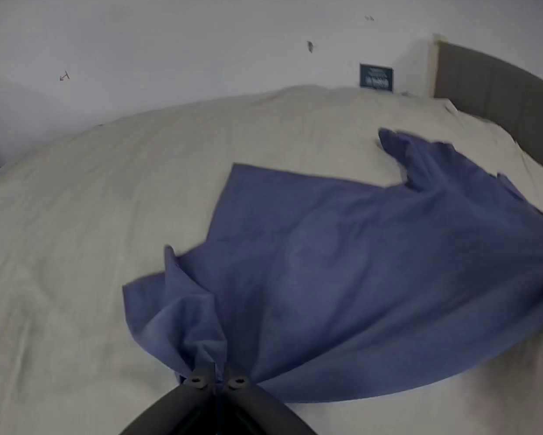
Can you measure the spot at pixel column 111, row 50 to the spot at pixel column 318, row 338?
[A] 109cm
[B] 66cm
A

Can you measure the spot at pixel column 93, row 361 to the spot at pixel column 389, row 188?
[A] 18cm
[B] 176cm
[C] 83cm
[D] 39cm
D

Can you measure the spot at pixel column 98, row 322 to the spot at pixel column 62, row 268?
[A] 6cm
[B] 11cm
[C] 21cm
[D] 3cm
B

What's the camera depth reading for the spot at pixel column 111, row 50?
[A] 68cm
[B] 26cm
[C] 42cm
A

